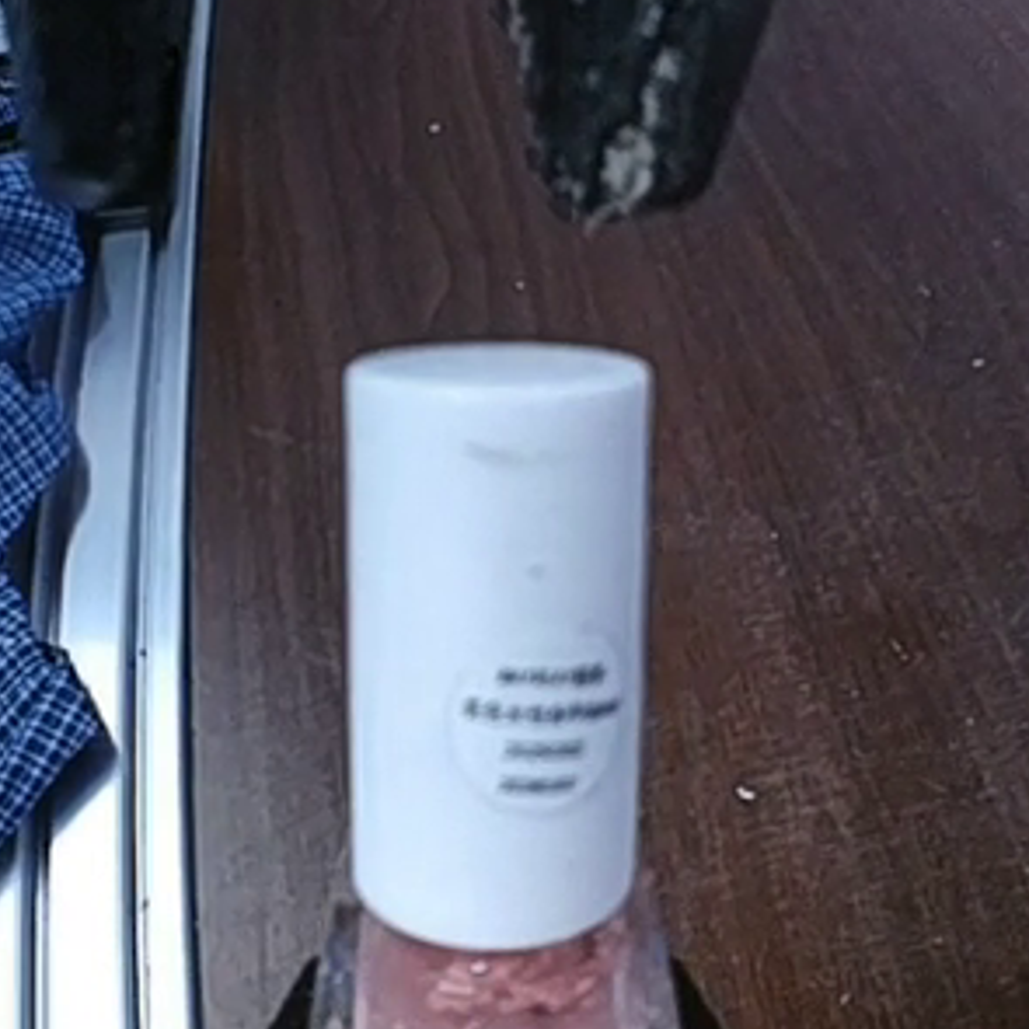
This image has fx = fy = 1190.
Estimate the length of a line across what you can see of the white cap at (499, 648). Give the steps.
Physical span ~ 1.5 cm
Edges: (350, 648), (643, 648)
Span in pixels = 643 - 350 = 293 px
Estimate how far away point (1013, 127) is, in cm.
51.3
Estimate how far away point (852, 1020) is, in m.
0.270
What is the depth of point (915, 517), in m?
0.374
